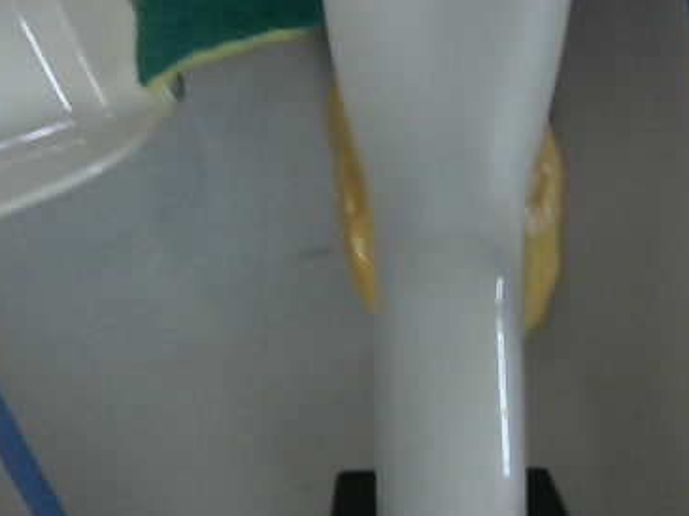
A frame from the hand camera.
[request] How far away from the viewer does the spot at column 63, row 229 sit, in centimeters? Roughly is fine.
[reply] Around 26cm.
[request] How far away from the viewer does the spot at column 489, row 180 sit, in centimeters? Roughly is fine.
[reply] Around 12cm.
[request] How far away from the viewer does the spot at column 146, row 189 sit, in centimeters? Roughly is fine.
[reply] Around 25cm.
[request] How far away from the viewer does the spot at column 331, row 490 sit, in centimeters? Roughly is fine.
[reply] Around 30cm.
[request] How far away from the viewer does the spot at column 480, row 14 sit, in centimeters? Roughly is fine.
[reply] Around 12cm.
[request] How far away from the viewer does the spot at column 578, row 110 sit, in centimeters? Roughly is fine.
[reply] Around 25cm.
